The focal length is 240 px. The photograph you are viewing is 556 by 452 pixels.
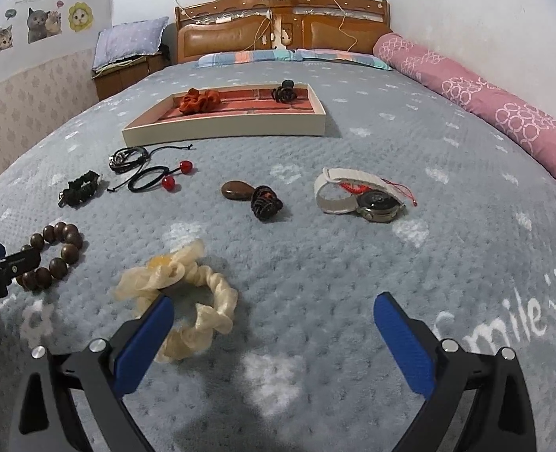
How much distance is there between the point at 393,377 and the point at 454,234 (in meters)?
0.146

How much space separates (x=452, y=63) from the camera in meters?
0.794

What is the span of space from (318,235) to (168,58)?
2200mm

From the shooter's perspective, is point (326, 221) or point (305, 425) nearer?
point (305, 425)

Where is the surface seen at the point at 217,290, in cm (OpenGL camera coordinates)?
(-3.5, -3.7, -13.5)

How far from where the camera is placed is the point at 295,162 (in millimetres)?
282

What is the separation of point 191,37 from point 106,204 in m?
1.985

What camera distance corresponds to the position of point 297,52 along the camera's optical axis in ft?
4.251

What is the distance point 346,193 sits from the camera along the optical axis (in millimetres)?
236

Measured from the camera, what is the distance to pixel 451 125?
430 millimetres

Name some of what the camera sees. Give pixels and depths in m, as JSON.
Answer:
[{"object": "folded cushion", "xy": [129, 48], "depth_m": 1.261}, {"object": "wooden headboard", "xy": [284, 30], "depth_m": 1.439}, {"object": "white-strap watch", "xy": [359, 197], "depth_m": 0.219}, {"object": "cream flower scrunchie", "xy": [185, 292], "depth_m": 0.148}, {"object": "brown pendant", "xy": [256, 197], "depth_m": 0.213}, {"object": "dark clip", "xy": [285, 92], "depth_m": 0.457}]

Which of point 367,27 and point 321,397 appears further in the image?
point 367,27

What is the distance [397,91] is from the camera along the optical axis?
66.7cm

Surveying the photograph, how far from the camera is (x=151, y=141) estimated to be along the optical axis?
338 mm

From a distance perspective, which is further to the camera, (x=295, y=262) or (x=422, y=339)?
(x=295, y=262)

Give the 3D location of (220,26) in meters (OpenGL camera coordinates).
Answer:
(-0.445, 1.579, -1.418)

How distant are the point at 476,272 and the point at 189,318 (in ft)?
0.711

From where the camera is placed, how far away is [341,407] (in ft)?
0.314
